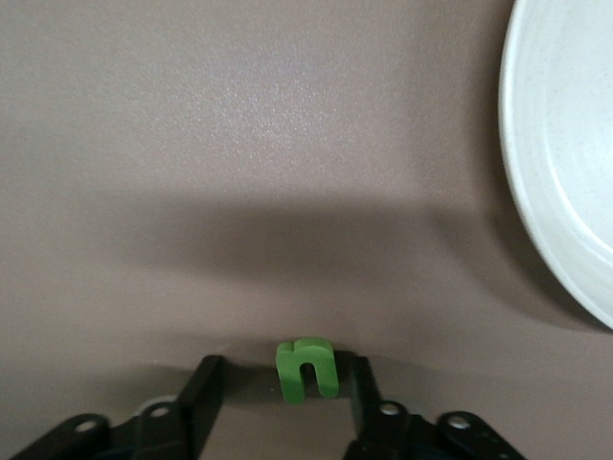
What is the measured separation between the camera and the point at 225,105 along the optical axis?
0.443 feet

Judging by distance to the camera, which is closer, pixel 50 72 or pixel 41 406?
pixel 50 72

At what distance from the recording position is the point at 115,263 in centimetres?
14.3

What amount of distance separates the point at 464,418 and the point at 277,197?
0.094m

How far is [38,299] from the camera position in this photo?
14.4 centimetres

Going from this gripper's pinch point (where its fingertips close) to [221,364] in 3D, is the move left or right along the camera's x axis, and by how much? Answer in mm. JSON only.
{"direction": "left", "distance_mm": 26}

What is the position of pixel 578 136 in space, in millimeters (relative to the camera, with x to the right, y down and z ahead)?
(102, -37, 140)

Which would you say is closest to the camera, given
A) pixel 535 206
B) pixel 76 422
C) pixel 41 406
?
pixel 76 422

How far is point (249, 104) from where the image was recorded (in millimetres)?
135

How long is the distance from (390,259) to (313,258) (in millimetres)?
30

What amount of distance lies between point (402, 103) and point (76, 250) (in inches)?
5.35

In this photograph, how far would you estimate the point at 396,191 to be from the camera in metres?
0.143

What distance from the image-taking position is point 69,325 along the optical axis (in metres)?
0.146

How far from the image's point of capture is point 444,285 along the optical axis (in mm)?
150

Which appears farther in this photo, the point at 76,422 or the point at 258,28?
the point at 258,28

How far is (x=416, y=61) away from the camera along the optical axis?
0.136 m

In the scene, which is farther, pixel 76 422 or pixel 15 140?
pixel 15 140

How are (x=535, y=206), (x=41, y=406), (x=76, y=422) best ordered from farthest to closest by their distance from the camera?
1. (x=41, y=406)
2. (x=535, y=206)
3. (x=76, y=422)

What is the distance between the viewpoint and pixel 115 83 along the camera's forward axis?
0.132 metres

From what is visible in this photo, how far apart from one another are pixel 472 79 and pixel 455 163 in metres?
0.031

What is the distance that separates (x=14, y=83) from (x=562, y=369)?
243mm

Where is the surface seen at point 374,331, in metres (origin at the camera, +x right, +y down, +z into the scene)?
(0.027, 0.040, 0.152)

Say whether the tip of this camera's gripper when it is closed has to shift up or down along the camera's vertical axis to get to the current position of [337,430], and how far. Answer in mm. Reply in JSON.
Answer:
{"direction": "down", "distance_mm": 23}

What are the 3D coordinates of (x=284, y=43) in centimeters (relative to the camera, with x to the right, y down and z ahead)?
(-0.9, -6.8, 13.3)

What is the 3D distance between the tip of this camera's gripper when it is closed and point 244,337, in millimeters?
29

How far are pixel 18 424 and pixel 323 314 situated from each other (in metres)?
0.133

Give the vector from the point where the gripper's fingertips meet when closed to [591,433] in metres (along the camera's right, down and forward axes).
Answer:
(0.136, 0.027, 0.001)
